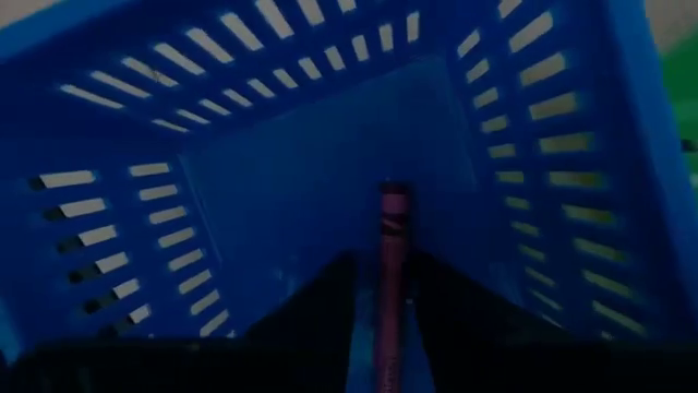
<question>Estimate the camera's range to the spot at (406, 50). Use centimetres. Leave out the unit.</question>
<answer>9.5</answer>
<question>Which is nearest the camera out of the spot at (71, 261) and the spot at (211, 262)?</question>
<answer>spot at (71, 261)</answer>
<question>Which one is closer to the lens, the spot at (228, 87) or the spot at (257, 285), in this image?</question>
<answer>spot at (228, 87)</answer>
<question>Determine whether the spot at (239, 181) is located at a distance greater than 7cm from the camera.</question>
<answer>Yes</answer>
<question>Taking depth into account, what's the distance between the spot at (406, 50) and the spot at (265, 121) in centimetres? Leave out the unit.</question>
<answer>4.5</answer>
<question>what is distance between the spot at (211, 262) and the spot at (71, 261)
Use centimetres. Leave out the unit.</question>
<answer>4.2</answer>
